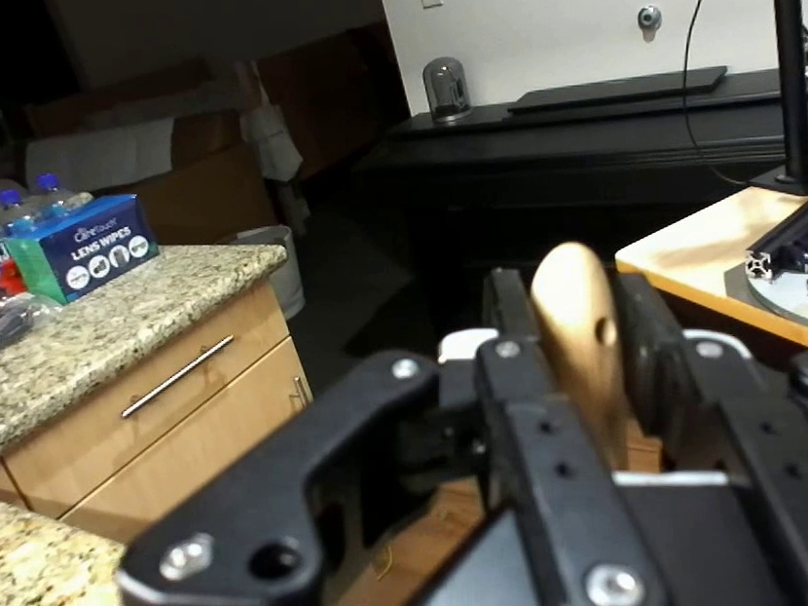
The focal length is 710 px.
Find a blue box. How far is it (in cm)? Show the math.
Pixel: (91, 246)
Edges: (68, 215), (101, 286)
Apparent span = √((101 - 68)² + (286 - 215)²) = 78 px
Physical span ≈ 12.3 cm
Distance = focal length · physical span / apparent span = 710 · 12.3 / 78 = 112.0 cm
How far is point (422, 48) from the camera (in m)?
2.12
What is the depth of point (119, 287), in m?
1.15
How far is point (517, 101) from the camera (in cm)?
195.6
